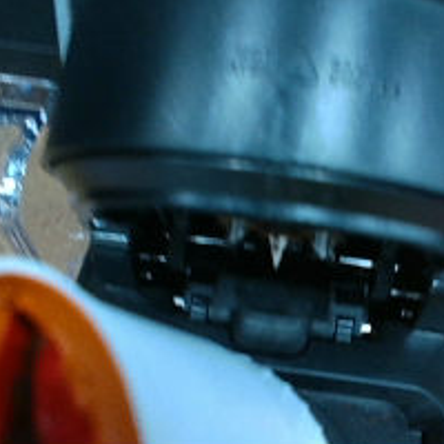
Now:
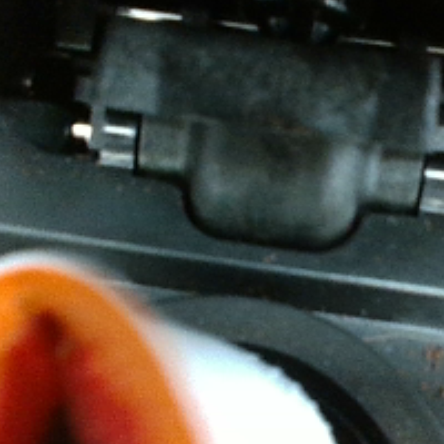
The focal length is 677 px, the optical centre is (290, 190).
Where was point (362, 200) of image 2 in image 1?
[309, 335]
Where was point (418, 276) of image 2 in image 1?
[334, 370]
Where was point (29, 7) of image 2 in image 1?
[153, 241]
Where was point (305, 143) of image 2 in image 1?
[284, 310]
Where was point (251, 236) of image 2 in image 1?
[260, 352]
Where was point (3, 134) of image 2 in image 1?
[144, 304]
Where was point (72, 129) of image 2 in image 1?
[174, 301]
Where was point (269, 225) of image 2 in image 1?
[268, 347]
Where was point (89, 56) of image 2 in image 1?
[182, 263]
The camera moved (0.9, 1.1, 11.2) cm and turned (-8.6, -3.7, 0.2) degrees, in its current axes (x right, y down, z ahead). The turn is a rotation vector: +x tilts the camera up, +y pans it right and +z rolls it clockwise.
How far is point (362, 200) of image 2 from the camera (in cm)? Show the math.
In image 1: (309, 335)
Lens distortion: small
Corrected for the turn = (309, 335) rotated by (8.6, 3.7, -0.2) degrees = (352, 231)
Shift in y = 231 − 200 = 31 px
Pixels from centre = 231 − 190 = 41 px
Depth = (focal length × move down − pixels from centre × move ahead) ÷ shift = (677 × 1.1 − 41 × 11.2) ÷ 31 = (744.7 − 459.2) ÷ 31 = 285.5 ÷ 31 = 9.2 cm
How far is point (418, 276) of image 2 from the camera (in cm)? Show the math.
In image 1: (334, 370)
Lens distortion: small
Corrected for the turn = (334, 370) rotated by (8.6, 3.7, -0.2) degrees = (377, 265)
Shift in x = 377 − 418 = -41 px
Pixels from centre = 377 − 290 = 87 px
Depth = (focal length × move right − pixels from centre × move ahead) ÷ shift = (677 × 0.9 − 87 × 11.2) ÷ (-41) = (609.3 − 974.4) ÷ (-41) = -365.1 ÷ (-41) = 8.9 cm
